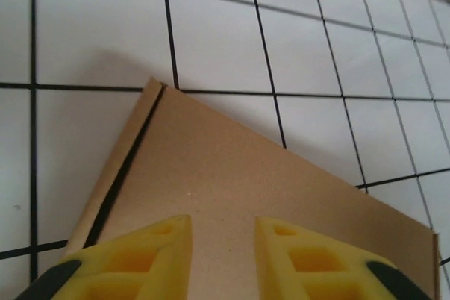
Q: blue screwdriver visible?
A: No.
Q: Find the cardboard. Give the pixel, then the depth in centimetres. Answer "None" if you can't see it.
A: (242,166), 22.5 centimetres
